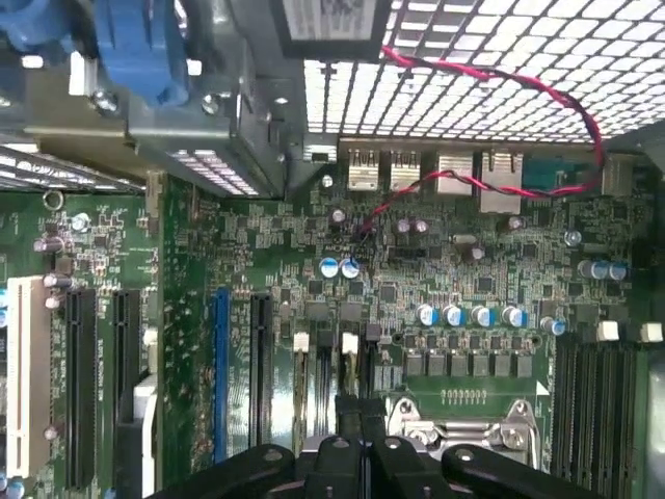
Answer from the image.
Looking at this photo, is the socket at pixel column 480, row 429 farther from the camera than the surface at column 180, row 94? yep
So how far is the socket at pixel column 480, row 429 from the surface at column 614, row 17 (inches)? approx. 6.8 inches
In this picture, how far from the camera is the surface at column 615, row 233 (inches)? approx. 7.7 inches
